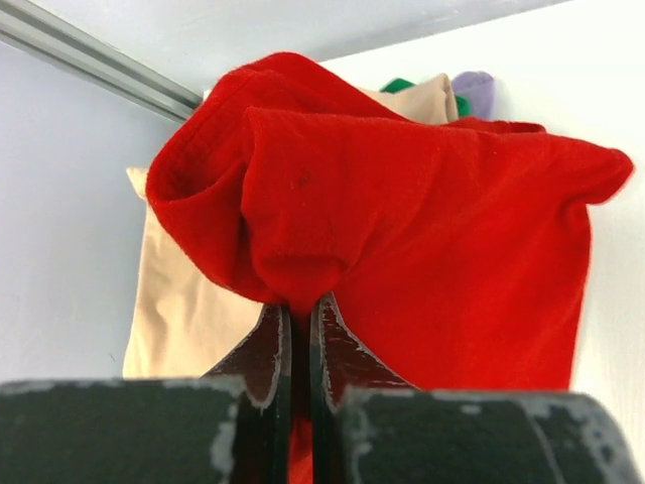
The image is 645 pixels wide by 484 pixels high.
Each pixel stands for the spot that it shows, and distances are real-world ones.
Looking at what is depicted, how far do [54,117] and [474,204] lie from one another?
39.3 cm

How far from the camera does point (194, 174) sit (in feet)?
0.413

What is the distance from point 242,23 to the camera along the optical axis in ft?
1.211

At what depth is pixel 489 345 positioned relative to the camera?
0.630ft

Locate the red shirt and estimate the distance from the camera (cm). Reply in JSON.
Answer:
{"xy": [440, 222], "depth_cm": 16.6}

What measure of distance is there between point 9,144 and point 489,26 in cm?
40.0

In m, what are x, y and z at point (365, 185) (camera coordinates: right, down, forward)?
(0.013, -0.018, 0.139)

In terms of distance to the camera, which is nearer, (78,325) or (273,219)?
(273,219)

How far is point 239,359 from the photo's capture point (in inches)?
3.36

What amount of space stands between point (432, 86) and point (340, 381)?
9.68 inches

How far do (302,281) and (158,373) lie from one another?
0.812ft

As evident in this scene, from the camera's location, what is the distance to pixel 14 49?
36.7cm

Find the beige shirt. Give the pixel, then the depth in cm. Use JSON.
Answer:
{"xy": [173, 323], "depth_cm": 32.7}

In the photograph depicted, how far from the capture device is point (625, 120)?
0.277 m

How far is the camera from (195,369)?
314mm

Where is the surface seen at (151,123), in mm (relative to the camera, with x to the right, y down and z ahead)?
(-194, -134, 489)

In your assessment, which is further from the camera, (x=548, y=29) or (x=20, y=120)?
(x=20, y=120)

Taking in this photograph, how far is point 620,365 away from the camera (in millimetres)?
263

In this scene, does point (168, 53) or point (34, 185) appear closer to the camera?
point (34, 185)
